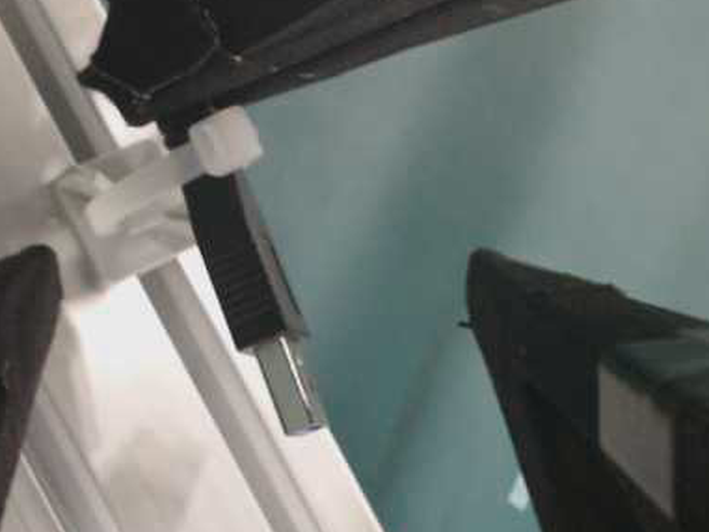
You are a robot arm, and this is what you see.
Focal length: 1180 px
Q: I'd like the distance from the camera to the surface at [464, 15]. Give it in millimeters. Digits only.
A: 130
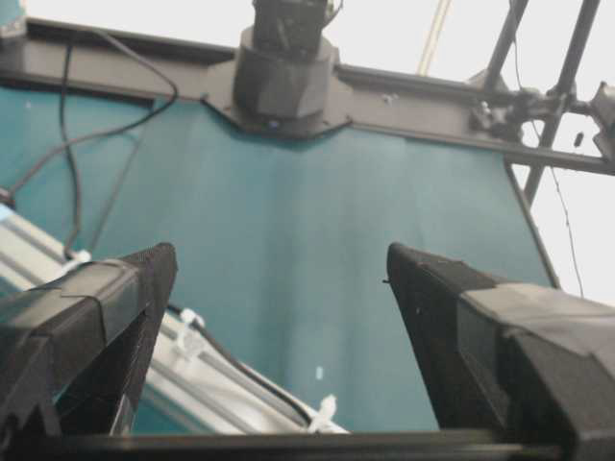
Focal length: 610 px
Q: I'd like the distance from the camera to the surface at [469, 231]. Give it in millimeters. Digits only.
A: 665
